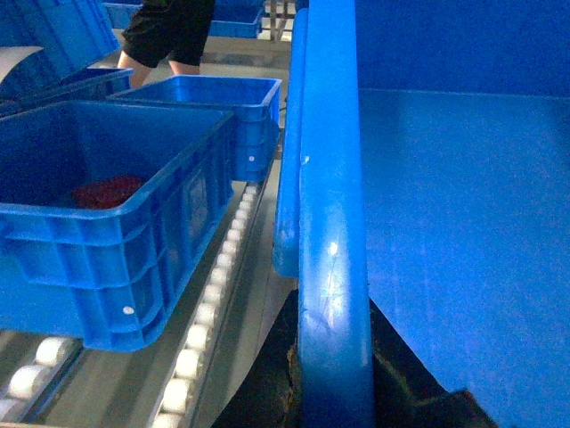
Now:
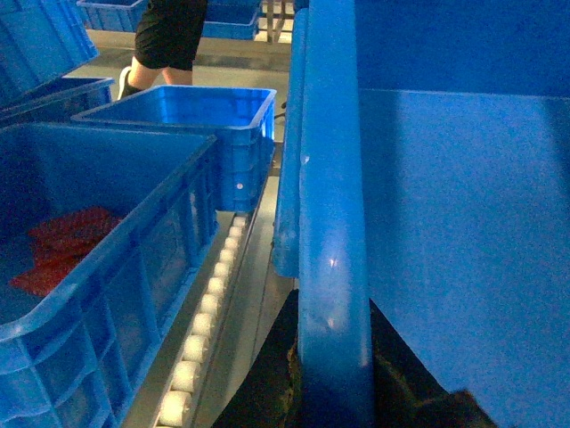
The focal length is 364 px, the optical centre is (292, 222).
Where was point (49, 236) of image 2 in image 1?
[91, 195]
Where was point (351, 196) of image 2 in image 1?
moved
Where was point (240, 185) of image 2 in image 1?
[251, 158]
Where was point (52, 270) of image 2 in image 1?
hidden
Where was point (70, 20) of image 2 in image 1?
[97, 16]
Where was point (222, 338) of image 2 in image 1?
[240, 275]
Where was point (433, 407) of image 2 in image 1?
on the gripper
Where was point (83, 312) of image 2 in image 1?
[149, 217]
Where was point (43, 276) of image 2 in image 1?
hidden
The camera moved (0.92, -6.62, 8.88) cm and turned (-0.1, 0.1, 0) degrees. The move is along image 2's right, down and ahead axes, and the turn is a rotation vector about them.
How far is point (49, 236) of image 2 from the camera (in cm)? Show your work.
Match in image 1: (91, 195)
Lens distortion: small
With the camera's turn undone = (91, 195) rotated by (0.1, -0.1, 0) degrees = (90, 194)
Parallax in y = 194 - 236 = -42 px
Pixels from centre = 194 - 222 = -28 px
Depth = (focal length * move down - pixels from centre * move ahead) / parallax = (364 * (-6.62) - (-28) * 8.88) / (-42) = (-2409.68 - (-248.64)) / (-42) = -2161.04 / (-42) = 51.5 cm
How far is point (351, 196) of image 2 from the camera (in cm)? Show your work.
Match in image 1: it moved, so can't triangulate
Depth by eye ≈ 8.5 cm
